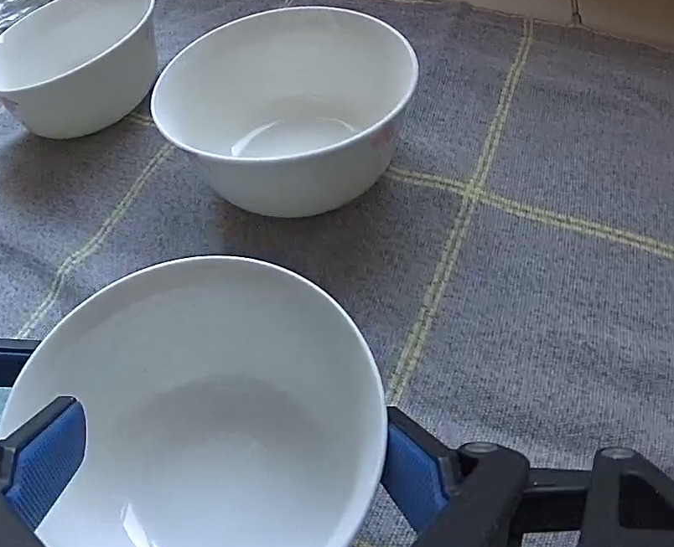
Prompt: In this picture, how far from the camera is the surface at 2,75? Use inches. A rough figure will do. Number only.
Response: 12

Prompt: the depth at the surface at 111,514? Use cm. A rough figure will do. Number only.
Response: 15

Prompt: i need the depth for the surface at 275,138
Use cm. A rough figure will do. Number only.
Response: 30

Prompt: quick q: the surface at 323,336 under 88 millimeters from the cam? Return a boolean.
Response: False

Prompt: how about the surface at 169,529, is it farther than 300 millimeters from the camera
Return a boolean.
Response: False

